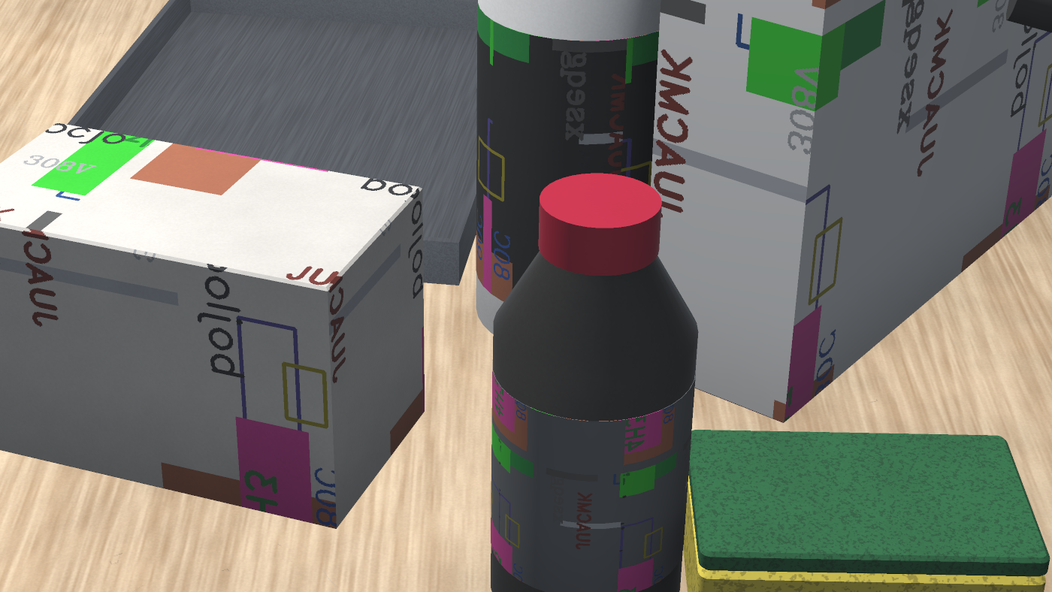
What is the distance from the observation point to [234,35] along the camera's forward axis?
86.7cm

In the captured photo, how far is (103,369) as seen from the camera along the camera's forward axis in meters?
0.554

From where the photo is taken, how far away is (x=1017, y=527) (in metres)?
0.503

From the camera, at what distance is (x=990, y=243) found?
70.5 cm

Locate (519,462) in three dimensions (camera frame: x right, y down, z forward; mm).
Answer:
(-2, 42, 492)

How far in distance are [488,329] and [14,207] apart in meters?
0.170

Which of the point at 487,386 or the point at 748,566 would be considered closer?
the point at 748,566

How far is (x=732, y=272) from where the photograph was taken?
23.35 inches

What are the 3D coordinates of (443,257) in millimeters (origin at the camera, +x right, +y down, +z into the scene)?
(-29, -13, 673)

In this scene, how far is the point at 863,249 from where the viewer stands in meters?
0.612

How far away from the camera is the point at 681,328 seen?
0.483 metres

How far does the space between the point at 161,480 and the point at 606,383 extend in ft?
0.529

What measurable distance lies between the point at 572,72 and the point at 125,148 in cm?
13.7

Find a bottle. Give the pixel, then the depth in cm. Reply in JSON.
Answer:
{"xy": [592, 400], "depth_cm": 47.4}

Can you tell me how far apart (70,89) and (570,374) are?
417mm

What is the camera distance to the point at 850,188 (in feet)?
1.934

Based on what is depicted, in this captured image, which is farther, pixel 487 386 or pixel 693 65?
pixel 487 386

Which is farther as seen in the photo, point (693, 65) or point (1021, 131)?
point (1021, 131)
